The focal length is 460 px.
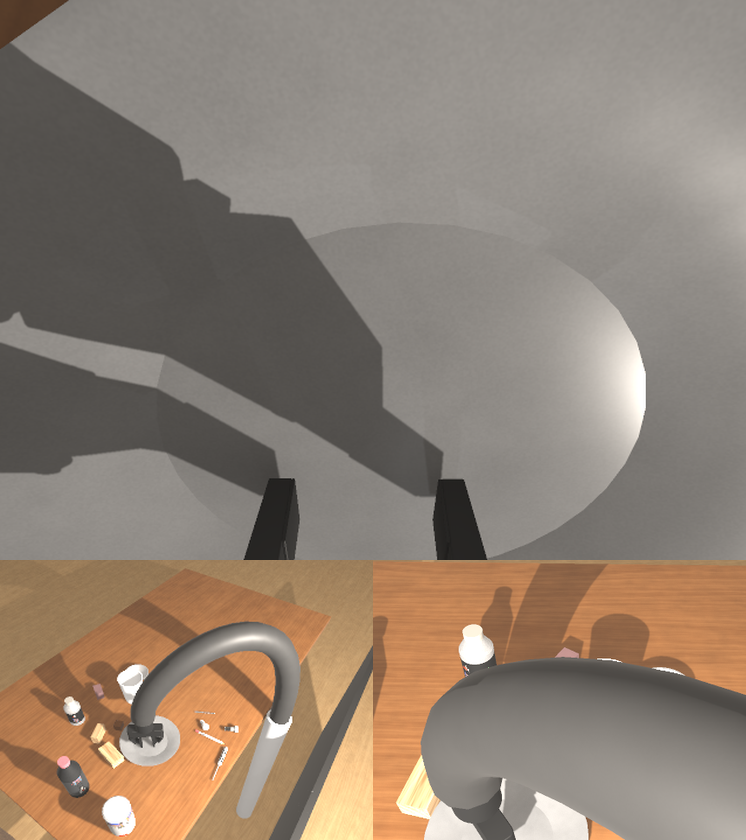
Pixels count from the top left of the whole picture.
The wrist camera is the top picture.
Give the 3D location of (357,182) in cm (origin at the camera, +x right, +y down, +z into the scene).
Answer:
(-0.3, -1.6, 7.8)

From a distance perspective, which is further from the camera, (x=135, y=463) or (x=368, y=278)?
(x=135, y=463)

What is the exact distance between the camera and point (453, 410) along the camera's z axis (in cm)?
10.9

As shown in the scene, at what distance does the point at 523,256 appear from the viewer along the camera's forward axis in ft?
0.29

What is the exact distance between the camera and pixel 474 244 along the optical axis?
0.09 meters

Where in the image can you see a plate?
(375, 276)

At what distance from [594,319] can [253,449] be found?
86mm

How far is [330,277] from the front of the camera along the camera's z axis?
0.09 metres

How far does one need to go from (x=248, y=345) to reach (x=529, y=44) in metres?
0.08

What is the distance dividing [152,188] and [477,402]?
0.08 metres

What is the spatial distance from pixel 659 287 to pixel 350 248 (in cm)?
6.0

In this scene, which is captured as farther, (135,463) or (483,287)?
(135,463)

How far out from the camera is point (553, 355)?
101 millimetres

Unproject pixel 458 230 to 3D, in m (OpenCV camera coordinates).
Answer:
(0.016, -0.009, 0.086)

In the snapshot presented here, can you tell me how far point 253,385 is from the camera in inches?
4.15

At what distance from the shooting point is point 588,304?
0.10 m

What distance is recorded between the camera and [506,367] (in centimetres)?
10.3
